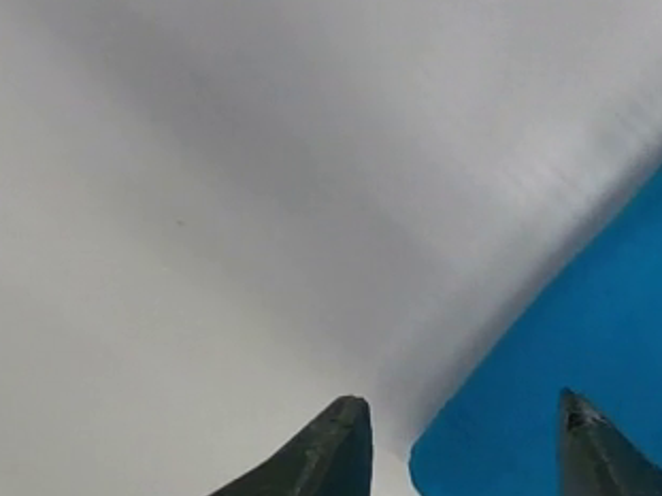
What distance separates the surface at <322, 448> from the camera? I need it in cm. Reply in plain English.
Estimated at 11.4 cm.
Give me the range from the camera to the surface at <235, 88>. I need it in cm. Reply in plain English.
The camera is 20.1 cm from the surface at <235, 88>.
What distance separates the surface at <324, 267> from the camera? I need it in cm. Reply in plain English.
Depth: 21.6 cm.
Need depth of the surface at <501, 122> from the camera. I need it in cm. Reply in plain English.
Depth: 18.5 cm.
